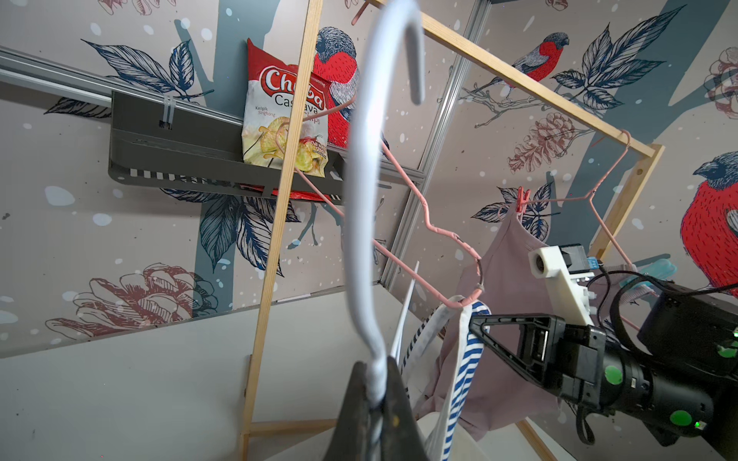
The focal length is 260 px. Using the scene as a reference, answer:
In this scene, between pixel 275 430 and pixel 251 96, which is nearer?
pixel 275 430

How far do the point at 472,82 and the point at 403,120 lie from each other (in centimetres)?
24.9

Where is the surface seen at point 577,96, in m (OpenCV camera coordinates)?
(0.514, -0.294, 0.631)

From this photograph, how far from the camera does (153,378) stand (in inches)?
17.52

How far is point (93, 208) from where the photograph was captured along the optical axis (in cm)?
44.9

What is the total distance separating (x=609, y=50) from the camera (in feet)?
1.939

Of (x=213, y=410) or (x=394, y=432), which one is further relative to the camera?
(x=213, y=410)

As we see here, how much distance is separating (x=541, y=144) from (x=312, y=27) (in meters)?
0.675

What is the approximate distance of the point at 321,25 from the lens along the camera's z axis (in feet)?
1.848

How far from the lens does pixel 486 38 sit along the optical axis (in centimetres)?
79.5

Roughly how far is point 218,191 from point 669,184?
0.858m

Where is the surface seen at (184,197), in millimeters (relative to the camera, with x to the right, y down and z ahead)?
(-378, -54, 536)

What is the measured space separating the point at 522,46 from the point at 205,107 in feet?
2.660

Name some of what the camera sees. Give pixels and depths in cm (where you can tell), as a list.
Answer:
- white hanger [361, 200]
- wooden rack [281, 200]: 28.9 cm

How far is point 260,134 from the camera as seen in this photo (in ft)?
1.572

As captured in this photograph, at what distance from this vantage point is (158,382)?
1.450 feet

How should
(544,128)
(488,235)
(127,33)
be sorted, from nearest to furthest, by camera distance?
(127,33)
(544,128)
(488,235)

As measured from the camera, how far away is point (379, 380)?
0.247 ft
